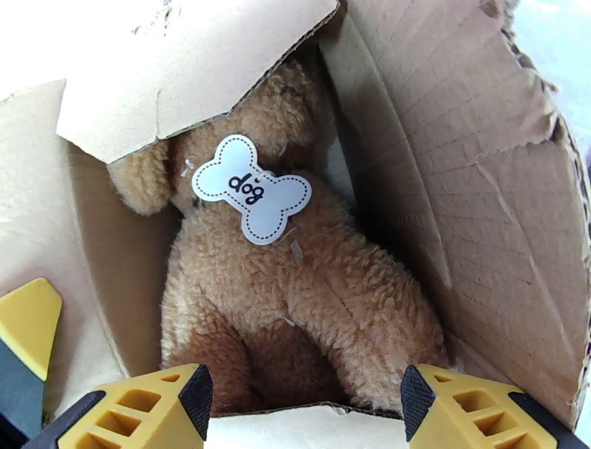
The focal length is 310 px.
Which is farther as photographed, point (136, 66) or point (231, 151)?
point (231, 151)

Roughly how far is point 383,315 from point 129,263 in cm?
11.8

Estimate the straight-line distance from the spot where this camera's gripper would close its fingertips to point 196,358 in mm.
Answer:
57

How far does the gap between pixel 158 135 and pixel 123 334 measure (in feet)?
0.310

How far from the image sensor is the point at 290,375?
0.400ft

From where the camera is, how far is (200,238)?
0.438 ft

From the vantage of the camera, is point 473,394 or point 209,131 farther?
point 209,131

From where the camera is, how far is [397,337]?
0.342 feet

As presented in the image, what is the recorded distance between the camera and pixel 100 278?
0.379ft

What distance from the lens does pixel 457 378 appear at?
73 mm

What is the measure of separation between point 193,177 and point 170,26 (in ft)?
0.228

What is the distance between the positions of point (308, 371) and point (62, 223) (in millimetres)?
125

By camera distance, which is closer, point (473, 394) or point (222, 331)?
point (473, 394)

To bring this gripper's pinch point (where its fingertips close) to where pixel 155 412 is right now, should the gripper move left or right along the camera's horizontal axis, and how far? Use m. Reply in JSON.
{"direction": "left", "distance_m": 0.038}

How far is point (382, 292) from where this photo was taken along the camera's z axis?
0.112 meters

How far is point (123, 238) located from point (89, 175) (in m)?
0.036

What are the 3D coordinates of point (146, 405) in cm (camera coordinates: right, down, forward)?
(-4.6, 5.2, 6.9)

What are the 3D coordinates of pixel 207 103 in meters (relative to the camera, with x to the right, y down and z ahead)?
(-0.029, -0.036, 0.083)

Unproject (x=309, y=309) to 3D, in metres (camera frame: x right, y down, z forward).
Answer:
(0.002, 0.032, 0.116)

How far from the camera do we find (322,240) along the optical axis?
0.124m

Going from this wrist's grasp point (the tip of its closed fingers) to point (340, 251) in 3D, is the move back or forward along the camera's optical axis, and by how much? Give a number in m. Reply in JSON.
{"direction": "forward", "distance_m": 0.031}

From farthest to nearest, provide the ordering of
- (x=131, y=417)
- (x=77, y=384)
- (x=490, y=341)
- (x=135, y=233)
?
(x=135, y=233)
(x=77, y=384)
(x=490, y=341)
(x=131, y=417)

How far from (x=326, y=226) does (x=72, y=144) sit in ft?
0.404

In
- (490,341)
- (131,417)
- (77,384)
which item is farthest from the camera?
(77,384)

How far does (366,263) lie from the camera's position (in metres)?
0.119

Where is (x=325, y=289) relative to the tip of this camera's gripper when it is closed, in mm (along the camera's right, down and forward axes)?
(6, -25, 27)

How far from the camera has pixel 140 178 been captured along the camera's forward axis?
130 millimetres
